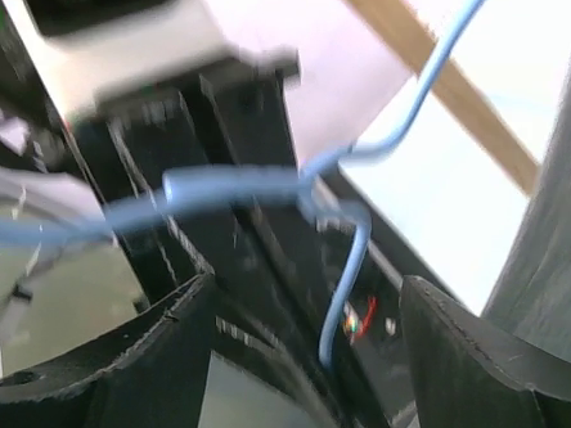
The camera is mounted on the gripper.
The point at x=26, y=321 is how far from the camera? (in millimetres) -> Close to 886 mm.
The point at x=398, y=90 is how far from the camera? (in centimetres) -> Somewhere near 91.4 cm.
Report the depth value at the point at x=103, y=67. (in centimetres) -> It's 15.7 cm away.
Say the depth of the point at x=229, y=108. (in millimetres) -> 162 mm from the camera.
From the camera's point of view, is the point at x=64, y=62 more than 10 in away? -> no
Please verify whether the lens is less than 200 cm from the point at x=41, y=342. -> yes
